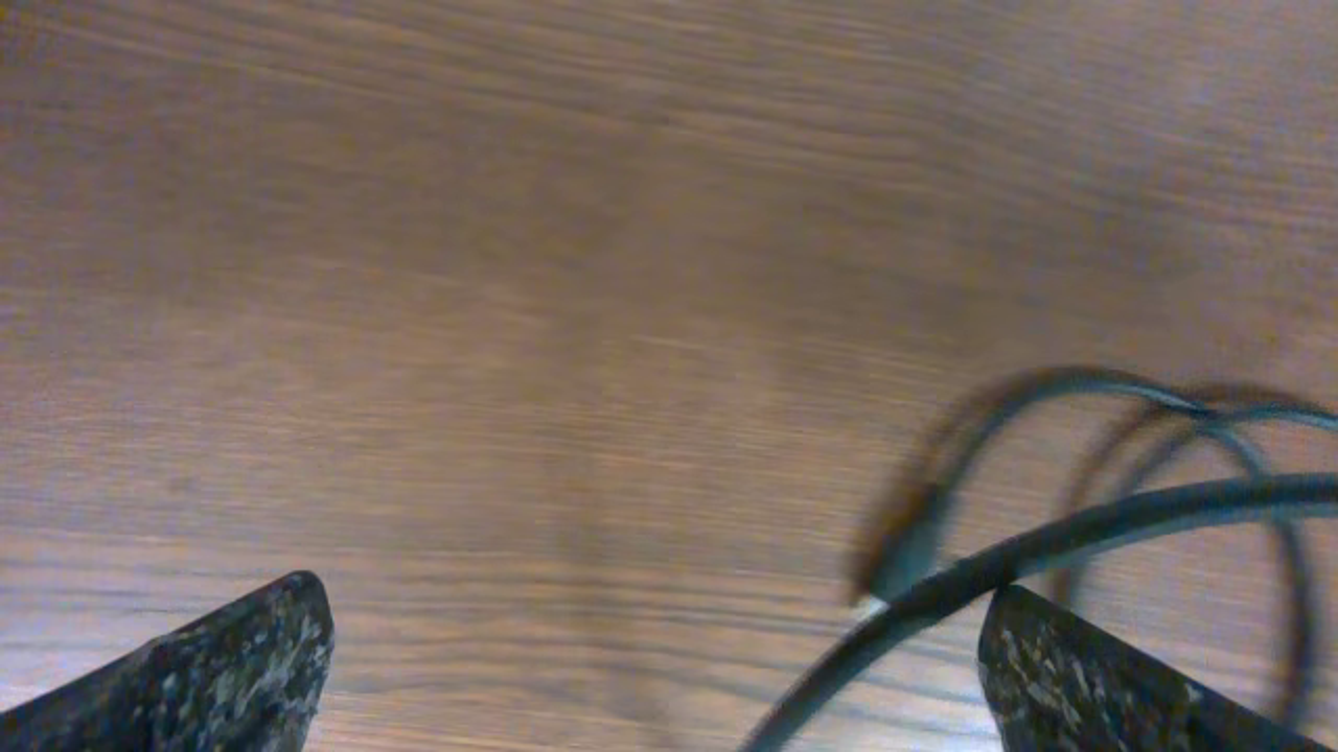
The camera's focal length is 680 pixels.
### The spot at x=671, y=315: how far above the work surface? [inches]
Approx. 0.0 inches.

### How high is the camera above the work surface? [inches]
Approx. 7.9 inches.

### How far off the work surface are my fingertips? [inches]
Approx. 4.1 inches.

